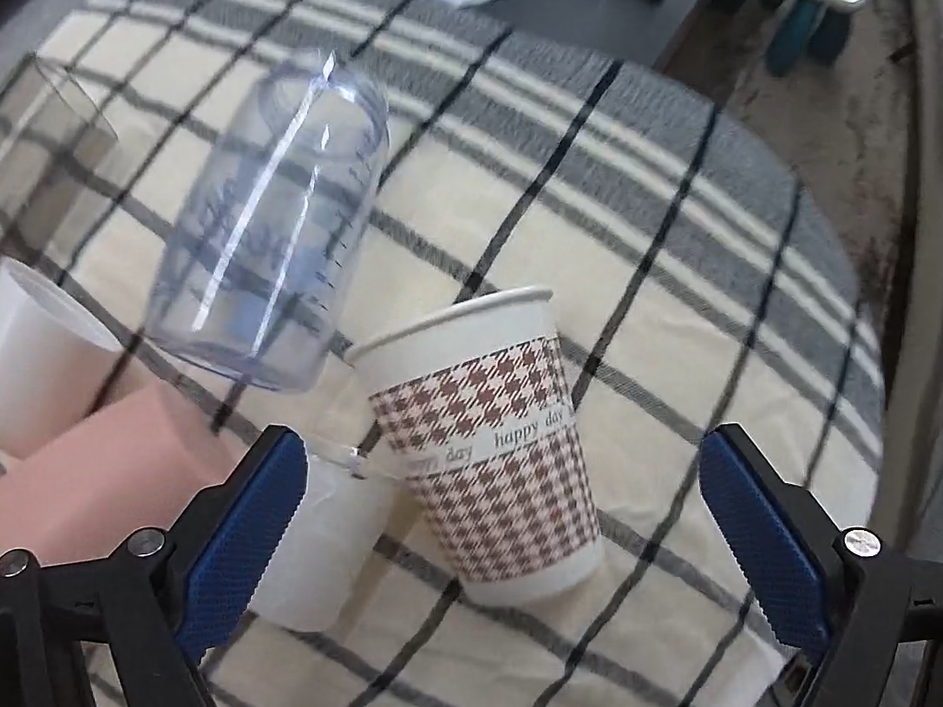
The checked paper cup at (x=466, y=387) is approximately 0.05 metres in width.
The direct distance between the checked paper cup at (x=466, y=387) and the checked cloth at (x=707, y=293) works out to 0.14 metres.
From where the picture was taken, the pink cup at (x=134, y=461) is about 0.13 metres away.
